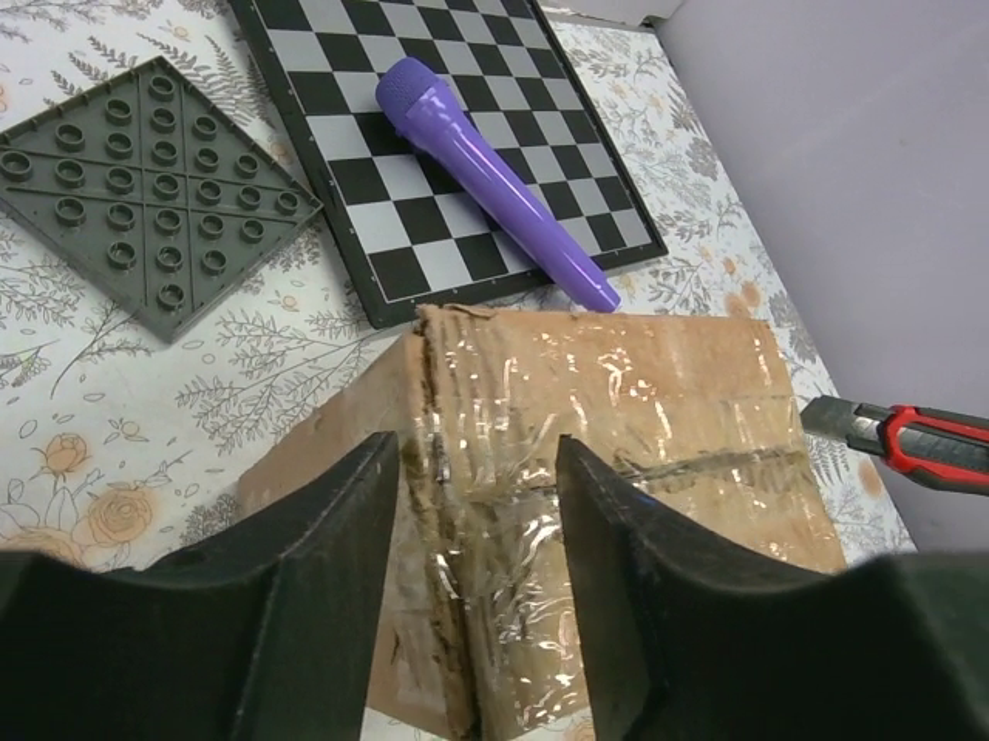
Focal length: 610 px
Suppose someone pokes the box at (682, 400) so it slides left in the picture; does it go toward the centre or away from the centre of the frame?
Toward the centre.
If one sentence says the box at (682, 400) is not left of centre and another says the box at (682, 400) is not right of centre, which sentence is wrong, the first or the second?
The second.
